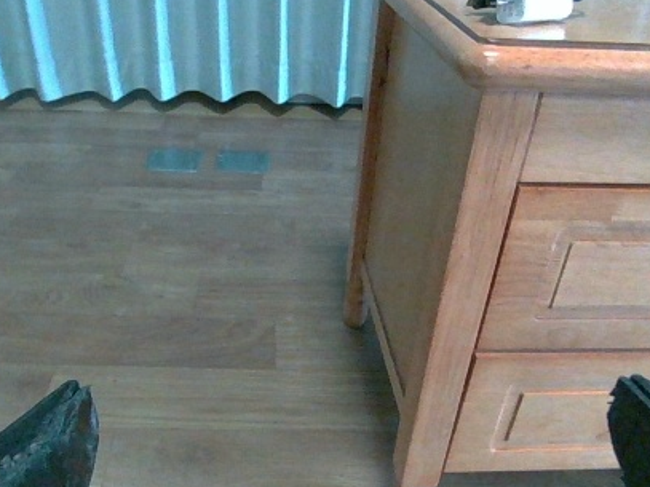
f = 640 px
<question>Order the spot at [96, 286] and the spot at [313, 237] by distance to the camera: which is closest?</question>
<answer>The spot at [96, 286]</answer>
<question>For this image, determine the depth of the spot at [210, 72]. No need to be exact.</question>
<answer>About 1804 mm</answer>
<question>Estimate depth: the spot at [69, 329]. No need to be exact.</question>
<answer>About 931 mm</answer>
